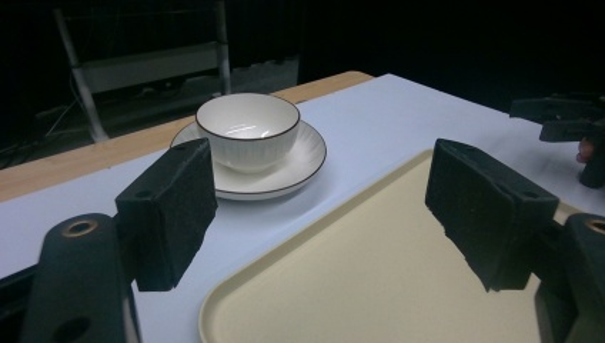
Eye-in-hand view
Query: How much distance lies between the bowl at pixel (247,129) and pixel (67,192), point to point?
Result: 21.3 cm.
Query: Depth reading at the bowl at pixel (247,129)?
Result: 41.8 cm.
Query: How far from the camera would you say pixel (286,83) is?
Result: 266.4 cm.
Query: Of pixel (32,303) and pixel (67,192), which is a longer way from the camera?
Result: Pixel (67,192).
Query: how far pixel (248,315) from pixel (286,83)
Result: 258.4 cm.
